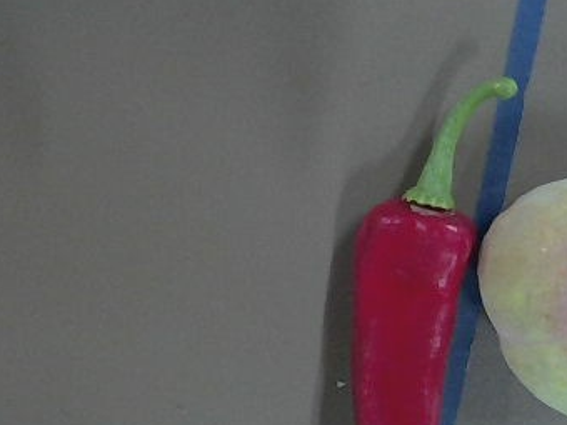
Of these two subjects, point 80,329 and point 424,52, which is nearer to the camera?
point 424,52

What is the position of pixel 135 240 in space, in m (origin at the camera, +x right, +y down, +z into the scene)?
(-0.056, 0.011, 0.296)

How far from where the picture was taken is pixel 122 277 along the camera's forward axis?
0.299 meters

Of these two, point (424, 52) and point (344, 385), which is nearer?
point (424, 52)

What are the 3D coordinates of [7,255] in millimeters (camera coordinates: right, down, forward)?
(-106, 17, 300)

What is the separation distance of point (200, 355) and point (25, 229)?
0.083m

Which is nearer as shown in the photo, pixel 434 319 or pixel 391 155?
pixel 434 319

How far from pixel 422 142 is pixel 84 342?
152mm

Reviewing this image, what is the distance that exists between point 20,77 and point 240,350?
13.1cm

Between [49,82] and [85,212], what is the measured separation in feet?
0.162

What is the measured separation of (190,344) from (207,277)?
28 millimetres

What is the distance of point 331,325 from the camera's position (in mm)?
297

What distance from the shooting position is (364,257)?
0.267 metres

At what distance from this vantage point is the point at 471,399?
0.982 feet

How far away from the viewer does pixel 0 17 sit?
285mm

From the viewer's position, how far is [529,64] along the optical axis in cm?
27.6

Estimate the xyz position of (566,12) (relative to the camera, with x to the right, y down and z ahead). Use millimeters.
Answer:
(100, -71, 273)

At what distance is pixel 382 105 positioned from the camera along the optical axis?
0.282 m

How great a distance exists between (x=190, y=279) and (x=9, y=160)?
0.081 meters

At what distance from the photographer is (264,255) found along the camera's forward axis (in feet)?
0.966

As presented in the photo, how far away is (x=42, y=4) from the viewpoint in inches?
11.15
